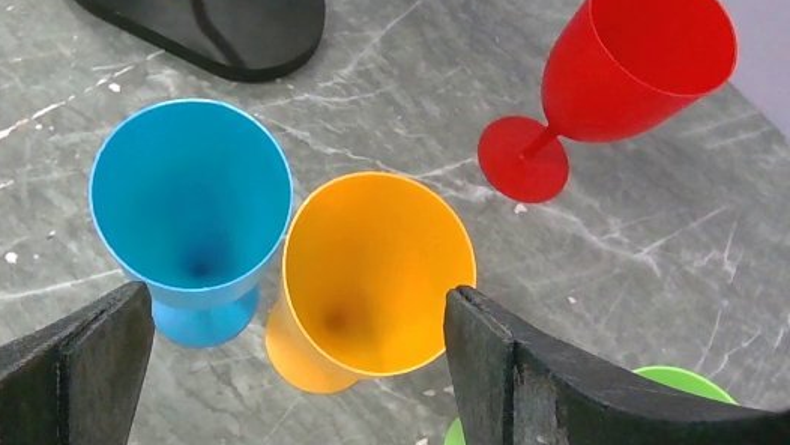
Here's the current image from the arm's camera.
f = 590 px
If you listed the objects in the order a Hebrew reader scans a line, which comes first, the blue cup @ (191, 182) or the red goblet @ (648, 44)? The red goblet
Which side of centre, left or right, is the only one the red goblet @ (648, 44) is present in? Right
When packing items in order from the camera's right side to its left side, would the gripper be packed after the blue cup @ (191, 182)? No
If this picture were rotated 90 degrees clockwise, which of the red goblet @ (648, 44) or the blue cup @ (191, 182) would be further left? The blue cup
